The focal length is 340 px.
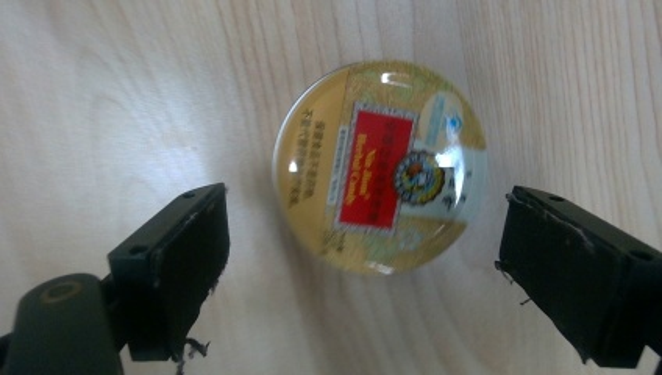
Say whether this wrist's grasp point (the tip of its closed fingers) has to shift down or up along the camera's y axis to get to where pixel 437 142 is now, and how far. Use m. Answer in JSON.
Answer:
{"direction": "up", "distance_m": 0.021}

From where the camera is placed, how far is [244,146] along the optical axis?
0.411 ft

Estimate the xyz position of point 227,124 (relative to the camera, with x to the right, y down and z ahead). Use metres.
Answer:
(-0.037, -0.023, 0.123)

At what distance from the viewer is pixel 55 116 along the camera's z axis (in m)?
0.12

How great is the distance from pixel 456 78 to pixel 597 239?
85mm

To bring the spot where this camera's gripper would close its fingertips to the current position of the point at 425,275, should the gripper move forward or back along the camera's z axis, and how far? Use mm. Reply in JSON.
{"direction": "forward", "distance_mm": 33}

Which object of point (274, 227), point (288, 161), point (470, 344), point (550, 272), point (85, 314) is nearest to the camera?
point (85, 314)

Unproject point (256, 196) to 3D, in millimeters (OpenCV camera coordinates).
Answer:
(-28, 3, 129)

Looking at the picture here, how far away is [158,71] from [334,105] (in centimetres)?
6.4

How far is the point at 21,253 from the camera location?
0.12 meters

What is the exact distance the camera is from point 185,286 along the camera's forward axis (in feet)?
0.23

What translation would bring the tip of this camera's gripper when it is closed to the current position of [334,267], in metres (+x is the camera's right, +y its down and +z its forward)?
(-0.007, 0.026, 0.027)

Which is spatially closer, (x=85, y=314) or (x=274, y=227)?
(x=85, y=314)

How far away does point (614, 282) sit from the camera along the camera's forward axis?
0.06 m

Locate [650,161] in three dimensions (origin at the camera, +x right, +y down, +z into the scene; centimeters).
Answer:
(14.2, -1.1, 14.9)

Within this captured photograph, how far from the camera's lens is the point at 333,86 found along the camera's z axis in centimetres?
10.2

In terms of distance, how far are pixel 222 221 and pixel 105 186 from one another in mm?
61

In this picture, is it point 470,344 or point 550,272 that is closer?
point 550,272

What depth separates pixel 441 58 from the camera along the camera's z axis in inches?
5.08

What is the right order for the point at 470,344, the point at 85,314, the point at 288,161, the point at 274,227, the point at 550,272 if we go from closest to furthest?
the point at 85,314, the point at 550,272, the point at 288,161, the point at 274,227, the point at 470,344

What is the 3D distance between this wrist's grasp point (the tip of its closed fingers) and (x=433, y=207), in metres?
0.03

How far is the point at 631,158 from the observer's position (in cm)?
14.8

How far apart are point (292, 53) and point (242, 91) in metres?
0.02

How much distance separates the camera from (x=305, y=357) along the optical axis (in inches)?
5.69

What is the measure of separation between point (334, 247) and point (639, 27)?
5.99 inches

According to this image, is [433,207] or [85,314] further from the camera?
[433,207]

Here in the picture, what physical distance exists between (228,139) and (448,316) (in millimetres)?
120
